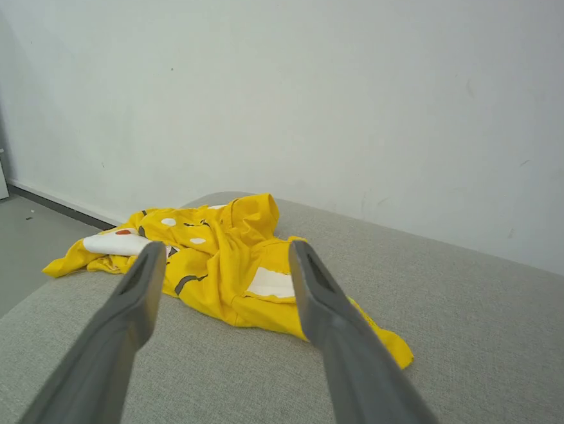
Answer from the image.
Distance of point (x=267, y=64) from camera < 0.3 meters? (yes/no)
No.
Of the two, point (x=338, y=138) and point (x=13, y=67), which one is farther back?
Between point (x=338, y=138) and point (x=13, y=67), the one lying at greater depth is point (x=13, y=67).
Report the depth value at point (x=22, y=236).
The estimated depth of point (x=22, y=236) from the camera is 1.039 meters.
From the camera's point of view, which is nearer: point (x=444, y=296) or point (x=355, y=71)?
Measured from the camera, the closer of point (x=444, y=296) and point (x=355, y=71) is point (x=444, y=296).
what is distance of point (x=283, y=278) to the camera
The distance between the camera and point (x=283, y=278) comes out to 0.358 meters.
